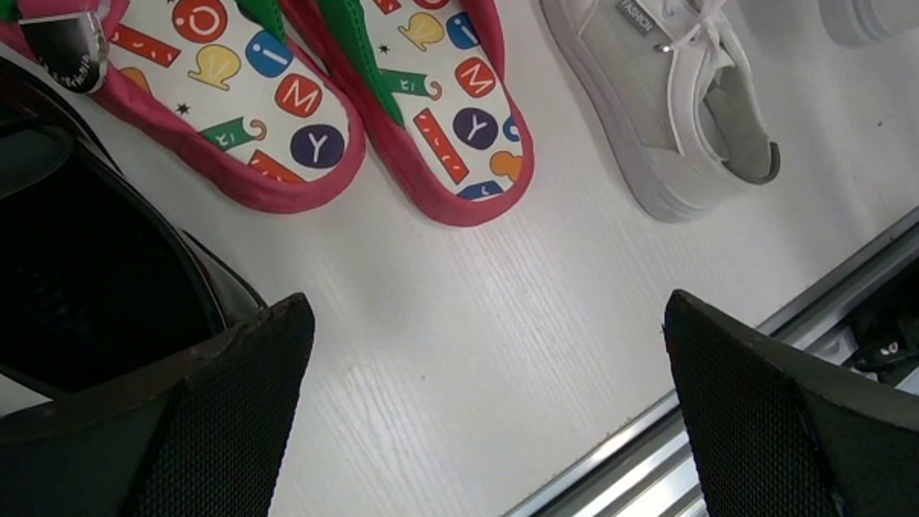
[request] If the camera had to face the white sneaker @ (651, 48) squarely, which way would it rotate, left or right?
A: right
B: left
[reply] A
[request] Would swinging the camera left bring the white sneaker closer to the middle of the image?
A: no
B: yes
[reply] A
